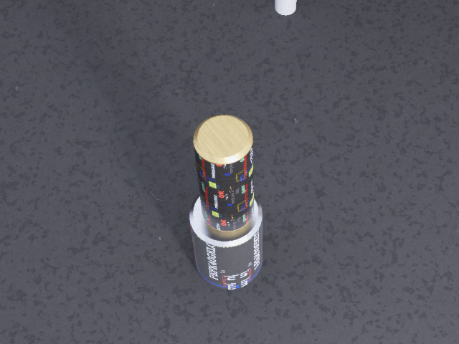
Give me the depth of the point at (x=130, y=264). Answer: around 101.4 centimeters
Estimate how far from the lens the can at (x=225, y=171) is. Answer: around 80.7 centimeters
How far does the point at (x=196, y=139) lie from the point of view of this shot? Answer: around 80.6 centimeters
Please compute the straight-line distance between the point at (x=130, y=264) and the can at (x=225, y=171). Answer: around 25.5 centimeters
